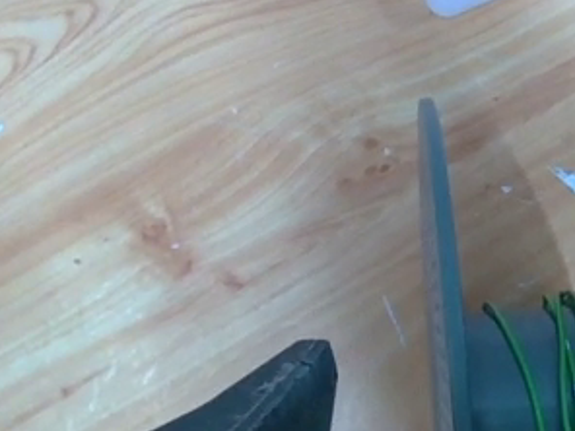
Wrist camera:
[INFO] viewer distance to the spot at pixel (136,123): 0.36 metres
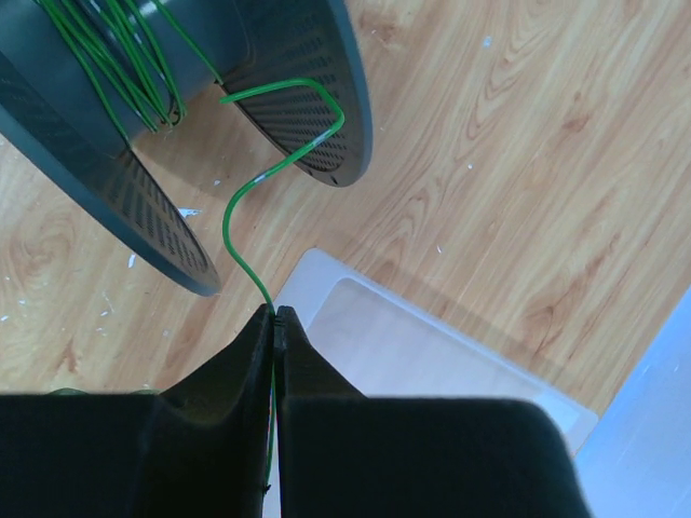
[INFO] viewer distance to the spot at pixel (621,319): 0.48 metres
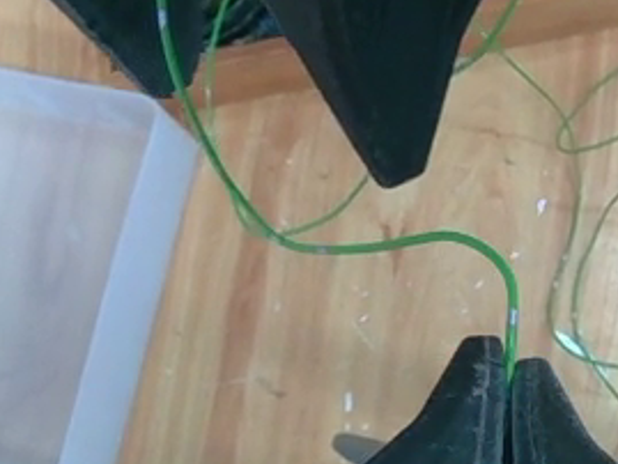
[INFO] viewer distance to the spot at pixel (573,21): 0.45 metres
